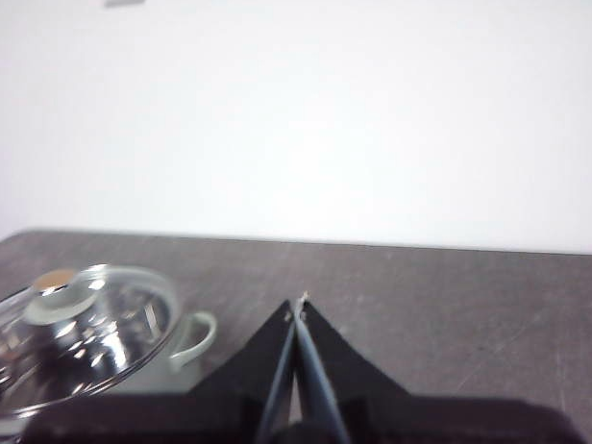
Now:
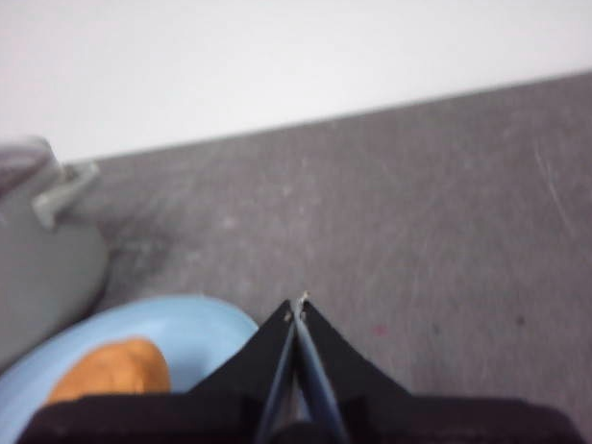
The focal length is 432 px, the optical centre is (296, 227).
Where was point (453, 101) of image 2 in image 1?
[500, 259]
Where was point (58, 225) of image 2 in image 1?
[184, 368]
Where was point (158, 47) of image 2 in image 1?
[256, 166]
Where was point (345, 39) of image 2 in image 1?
[414, 191]
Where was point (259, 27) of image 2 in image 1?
[343, 168]
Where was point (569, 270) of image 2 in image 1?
out of view
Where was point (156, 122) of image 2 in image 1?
[240, 219]
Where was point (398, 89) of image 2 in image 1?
[452, 236]
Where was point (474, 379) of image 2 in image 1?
out of view
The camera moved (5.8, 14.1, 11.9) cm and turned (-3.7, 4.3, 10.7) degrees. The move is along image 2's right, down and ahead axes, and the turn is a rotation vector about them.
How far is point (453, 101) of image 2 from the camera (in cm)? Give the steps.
Match in image 1: (500, 259)
Lens distortion: small
With the camera's turn undone = (500, 259) rotated by (3.7, -4.3, -10.7) degrees = (462, 196)
Shift in y = 196 - 101 = 95 px
Pixels from centre = 196 - 227 = -31 px
Depth = (focal length * move down - pixels from centre * move ahead) / shift = (432 * 14.1 - (-31) * 11.9) / 95 = (6091.2 - (-368.9)) / 95 = 6460.1 / 95 = 68.0 cm
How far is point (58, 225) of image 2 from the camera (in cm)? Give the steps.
Match in image 1: (184, 368)
Lens distortion: small
With the camera's turn undone = (184, 368) rotated by (3.7, -4.3, -10.7) degrees = (177, 362)
Shift in y = 362 - 225 = 137 px
Pixels from centre = 362 - 227 = 135 px
Depth = (focal length * move down - pixels from centre * move ahead) / shift = (432 * 14.1 - 135 * 11.9) / 137 = (6091.2 - 1606.5) / 137 = 4484.7 / 137 = 32.7 cm
